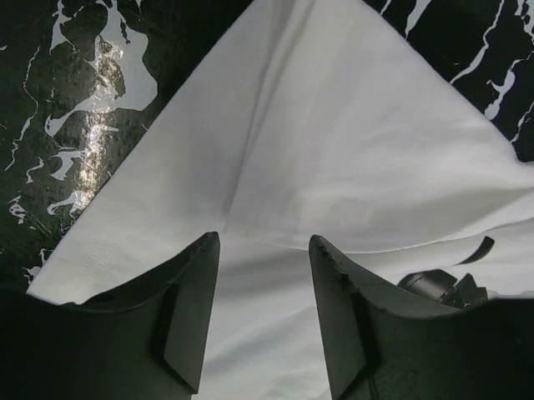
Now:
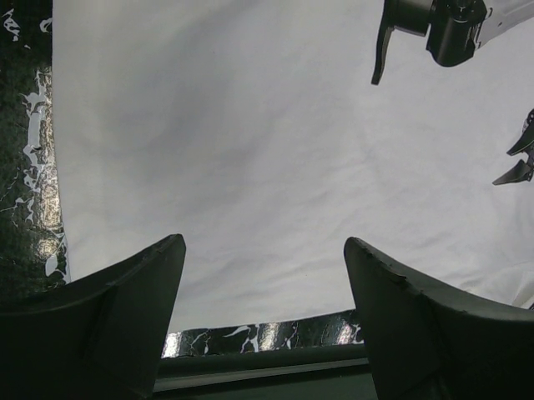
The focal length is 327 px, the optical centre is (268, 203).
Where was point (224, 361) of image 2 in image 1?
out of view
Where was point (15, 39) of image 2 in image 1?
[20, 222]
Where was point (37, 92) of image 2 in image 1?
[39, 266]
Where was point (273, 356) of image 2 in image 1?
out of view
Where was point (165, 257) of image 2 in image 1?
on the gripper
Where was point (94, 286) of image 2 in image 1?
on the gripper
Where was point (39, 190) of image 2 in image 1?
hidden
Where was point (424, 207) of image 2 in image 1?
hidden
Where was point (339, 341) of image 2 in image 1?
out of view
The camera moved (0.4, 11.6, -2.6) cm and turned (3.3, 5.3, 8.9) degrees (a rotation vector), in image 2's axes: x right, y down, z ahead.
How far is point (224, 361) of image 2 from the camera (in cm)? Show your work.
Match in image 1: out of view, so can't triangulate
Depth by eye ≈ 28.5 cm
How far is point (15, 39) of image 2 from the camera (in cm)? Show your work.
Match in image 1: (20, 222)
Lens distortion: small
With the camera's turn undone = (20, 222) rotated by (-3.3, -5.3, -8.9) degrees = (-26, 287)
Parallax in y = 287 - 39 = 248 px
Pixels from centre = 287 - 203 = 84 px
Depth = (focal length · move down - pixels from centre · move ahead) / parallax = (327 · 11.6 - 84 · (-2.6)) / 248 = (3793.2 - (-218.4)) / 248 = 4011.6 / 248 = 16.2 cm
